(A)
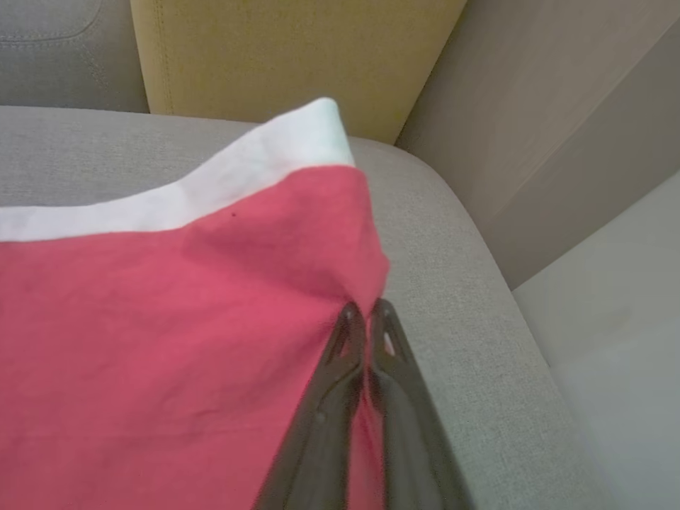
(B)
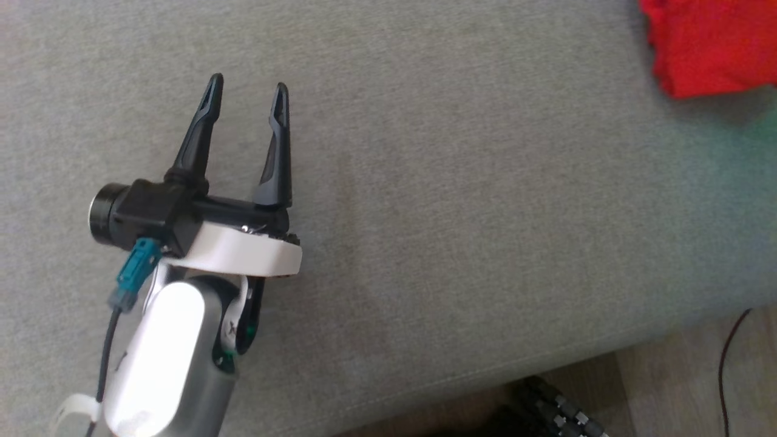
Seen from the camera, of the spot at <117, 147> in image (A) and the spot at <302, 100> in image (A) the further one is the spot at <302, 100> in image (A).
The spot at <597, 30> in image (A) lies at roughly 26.8 centimeters from the camera.
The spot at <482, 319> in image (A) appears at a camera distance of 26.3 centimeters.
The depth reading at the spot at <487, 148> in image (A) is 38.1 centimeters.
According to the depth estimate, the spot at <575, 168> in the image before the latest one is 31.9 centimeters from the camera.
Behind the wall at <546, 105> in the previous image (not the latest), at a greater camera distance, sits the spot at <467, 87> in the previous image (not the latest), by 8.5 centimeters.
